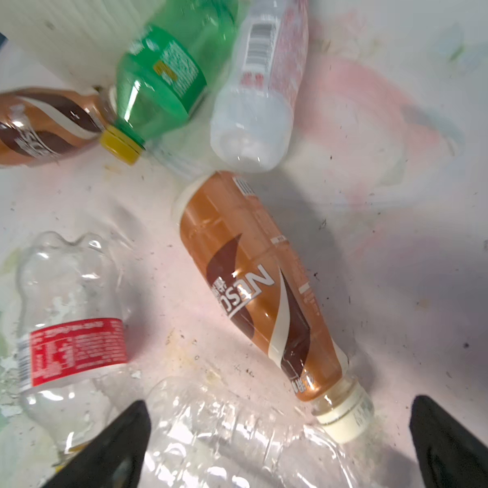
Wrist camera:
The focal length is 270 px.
1. Which has fewer pixel columns between it and the image's left edge: the green bottle near (179, 53) or the brown Nescafe bottle near (27, 126)?
The brown Nescafe bottle
2. Turn the picture a quarter turn counterclockwise: would the green bottle near (179, 53) be below or above the brown Nescafe bottle near (27, 126)?
Above
